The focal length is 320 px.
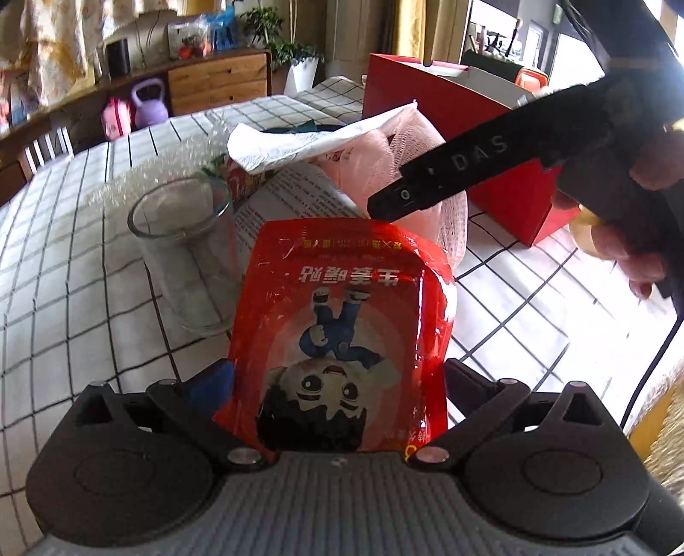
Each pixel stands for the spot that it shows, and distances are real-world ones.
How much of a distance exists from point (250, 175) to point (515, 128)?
15.8 cm

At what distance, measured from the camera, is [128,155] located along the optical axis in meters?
0.355

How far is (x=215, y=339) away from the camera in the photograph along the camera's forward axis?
17.8 centimetres

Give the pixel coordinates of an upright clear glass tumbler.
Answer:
(188, 256)

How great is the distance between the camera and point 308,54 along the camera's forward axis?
1.393m

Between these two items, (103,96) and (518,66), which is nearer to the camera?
(518,66)

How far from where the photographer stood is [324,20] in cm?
139.5

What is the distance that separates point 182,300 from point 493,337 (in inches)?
7.47

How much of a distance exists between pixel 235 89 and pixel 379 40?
2.746 feet

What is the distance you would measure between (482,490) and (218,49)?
1.983 meters

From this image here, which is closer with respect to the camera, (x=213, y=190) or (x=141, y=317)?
(x=213, y=190)

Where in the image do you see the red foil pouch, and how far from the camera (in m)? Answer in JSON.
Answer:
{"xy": [342, 338], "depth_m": 0.125}

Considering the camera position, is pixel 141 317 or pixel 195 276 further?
pixel 141 317

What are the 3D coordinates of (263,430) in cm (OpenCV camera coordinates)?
(-2.9, 5.7, 11.4)

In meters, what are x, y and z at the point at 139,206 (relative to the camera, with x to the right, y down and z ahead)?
(-0.101, -0.039, 0.136)

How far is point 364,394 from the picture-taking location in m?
0.116

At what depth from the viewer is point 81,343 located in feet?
0.532

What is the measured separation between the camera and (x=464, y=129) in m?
0.265

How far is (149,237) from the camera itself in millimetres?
119

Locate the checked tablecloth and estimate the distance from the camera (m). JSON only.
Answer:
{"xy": [64, 278], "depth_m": 0.198}
